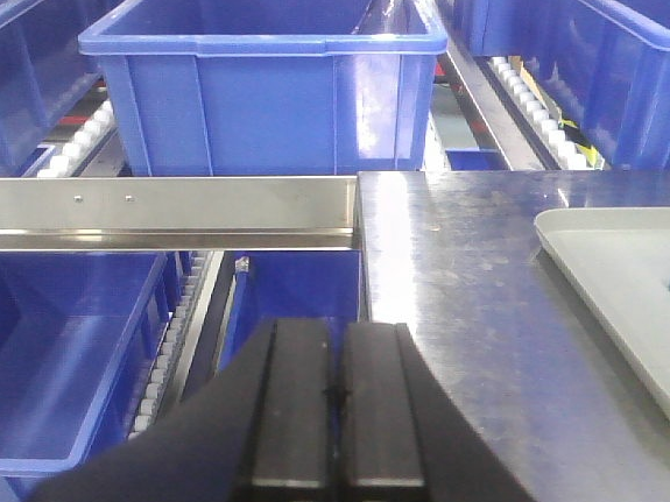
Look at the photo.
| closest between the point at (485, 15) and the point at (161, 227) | point at (161, 227) |
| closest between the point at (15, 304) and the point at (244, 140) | point at (244, 140) |
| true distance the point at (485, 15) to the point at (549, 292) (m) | 0.71 |
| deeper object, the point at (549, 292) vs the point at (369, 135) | point at (369, 135) |
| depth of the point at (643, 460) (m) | 0.28 |
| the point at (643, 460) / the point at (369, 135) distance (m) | 0.39 |
